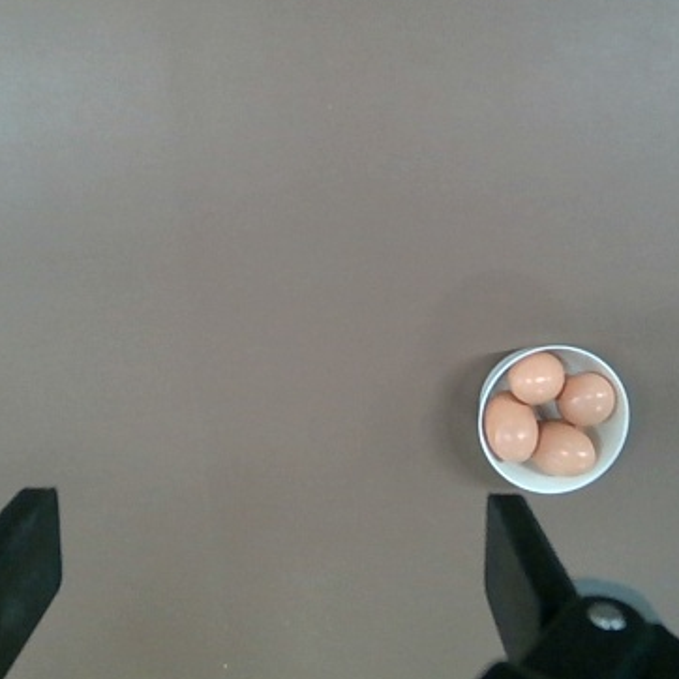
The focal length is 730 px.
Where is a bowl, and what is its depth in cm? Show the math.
Location: (608, 437)
Edge pixels: (553, 346), (553, 492)
Apparent size = 492 - 346 = 146 px
True size ≈ 11.4 cm
Depth = focal length × true size / apparent size = 730 × 11.4 / 146 = 57.0 cm
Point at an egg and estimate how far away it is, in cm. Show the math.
Location: (513, 428)
Edge pixels: (511, 396), (511, 460)
Apparent size = 460 - 396 = 64 px
True size ≈ 4.8 cm
Depth = focal length × true size / apparent size = 730 × 4.8 / 64 = 54.8 cm
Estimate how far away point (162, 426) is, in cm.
60.0
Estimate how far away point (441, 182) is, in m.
0.585
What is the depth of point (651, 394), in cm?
60.7
